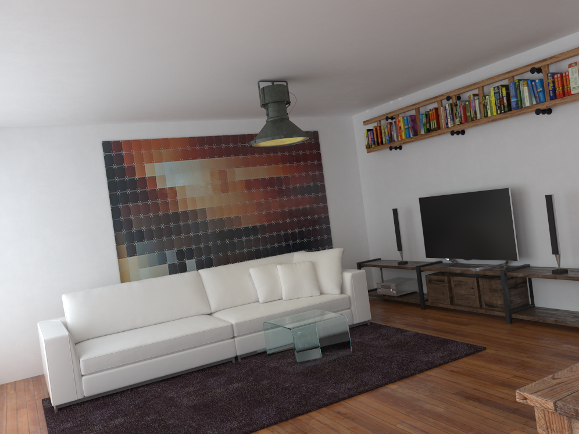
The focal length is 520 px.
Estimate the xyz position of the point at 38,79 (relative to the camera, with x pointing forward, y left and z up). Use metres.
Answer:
(3.74, 1.82, 1.00)

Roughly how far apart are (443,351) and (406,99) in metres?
3.21

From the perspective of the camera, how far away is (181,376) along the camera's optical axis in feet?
14.6

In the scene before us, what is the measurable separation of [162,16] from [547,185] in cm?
370

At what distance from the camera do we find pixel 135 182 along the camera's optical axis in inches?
225

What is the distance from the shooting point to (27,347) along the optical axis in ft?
16.9

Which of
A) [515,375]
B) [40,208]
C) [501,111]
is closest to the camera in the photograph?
[515,375]

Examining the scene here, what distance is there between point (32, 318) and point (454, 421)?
4.17 m

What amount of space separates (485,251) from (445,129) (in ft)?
4.48

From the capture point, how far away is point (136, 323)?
4790mm

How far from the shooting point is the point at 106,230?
5.56 metres

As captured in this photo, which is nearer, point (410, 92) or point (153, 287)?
point (153, 287)

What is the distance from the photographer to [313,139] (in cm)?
685

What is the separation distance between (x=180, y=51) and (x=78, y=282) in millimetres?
2998

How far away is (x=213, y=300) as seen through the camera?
17.0ft

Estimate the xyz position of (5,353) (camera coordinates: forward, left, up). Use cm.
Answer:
(506, 279, -134)

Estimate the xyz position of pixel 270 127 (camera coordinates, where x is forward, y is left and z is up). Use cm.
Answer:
(448, 16, 78)

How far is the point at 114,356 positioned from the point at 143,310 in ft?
2.37

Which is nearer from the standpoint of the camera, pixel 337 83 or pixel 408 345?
pixel 408 345

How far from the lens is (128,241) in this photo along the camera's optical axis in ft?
18.5

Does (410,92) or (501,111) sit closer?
(501,111)

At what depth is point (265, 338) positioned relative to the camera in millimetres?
4718

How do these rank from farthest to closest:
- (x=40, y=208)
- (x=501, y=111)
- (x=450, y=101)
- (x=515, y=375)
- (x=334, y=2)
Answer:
(x=450, y=101) → (x=40, y=208) → (x=501, y=111) → (x=515, y=375) → (x=334, y=2)
